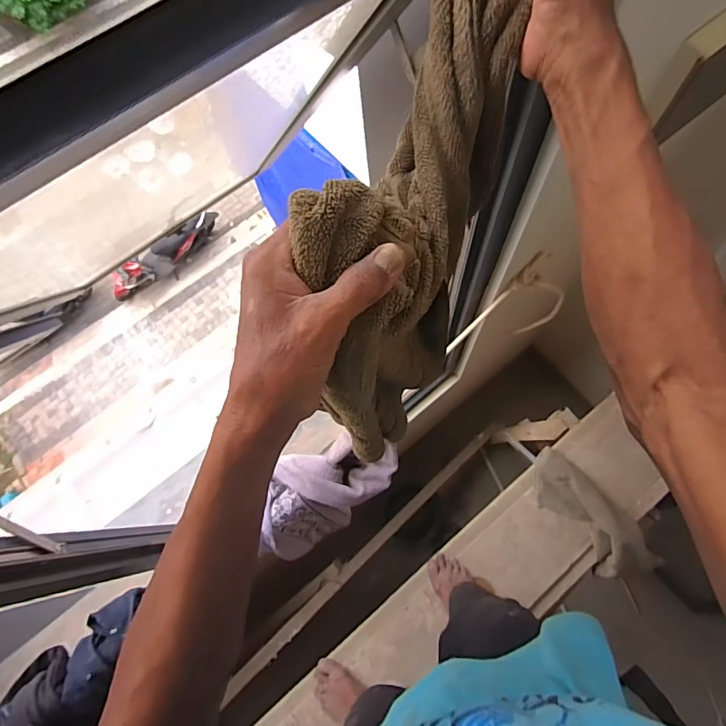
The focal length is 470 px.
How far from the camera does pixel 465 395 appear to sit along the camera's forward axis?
2.132m

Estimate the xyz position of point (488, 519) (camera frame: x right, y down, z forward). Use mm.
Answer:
(333, 405, 1208)

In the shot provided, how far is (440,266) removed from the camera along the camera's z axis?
34.0 cm

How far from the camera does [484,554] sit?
3.917 ft

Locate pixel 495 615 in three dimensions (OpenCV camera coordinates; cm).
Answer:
(18.2, 33.7, 62.8)

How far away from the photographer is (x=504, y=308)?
199.3 cm

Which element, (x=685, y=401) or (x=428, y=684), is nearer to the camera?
(x=685, y=401)

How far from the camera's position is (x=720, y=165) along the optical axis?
86.0 centimetres

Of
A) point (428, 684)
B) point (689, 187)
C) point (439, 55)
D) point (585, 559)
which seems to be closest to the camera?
point (439, 55)

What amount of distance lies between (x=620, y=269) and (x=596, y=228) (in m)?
0.032

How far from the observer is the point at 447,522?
2.170m

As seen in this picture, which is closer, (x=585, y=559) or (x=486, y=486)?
(x=585, y=559)

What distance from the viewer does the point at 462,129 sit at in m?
0.343

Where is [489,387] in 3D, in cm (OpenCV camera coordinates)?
(60.0, 11.0, 213.4)

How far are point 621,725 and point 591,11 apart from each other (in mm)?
415

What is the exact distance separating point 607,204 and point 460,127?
0.125m

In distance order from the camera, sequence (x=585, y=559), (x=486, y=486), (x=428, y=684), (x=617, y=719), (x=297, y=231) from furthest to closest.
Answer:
(x=486, y=486)
(x=585, y=559)
(x=428, y=684)
(x=617, y=719)
(x=297, y=231)

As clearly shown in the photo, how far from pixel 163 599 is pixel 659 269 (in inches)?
13.71

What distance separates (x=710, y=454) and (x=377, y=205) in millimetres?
231

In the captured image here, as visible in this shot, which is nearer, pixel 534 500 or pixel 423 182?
pixel 423 182

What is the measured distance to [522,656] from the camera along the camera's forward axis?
1.590ft

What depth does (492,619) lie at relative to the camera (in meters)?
0.624

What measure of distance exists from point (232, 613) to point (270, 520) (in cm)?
75.6
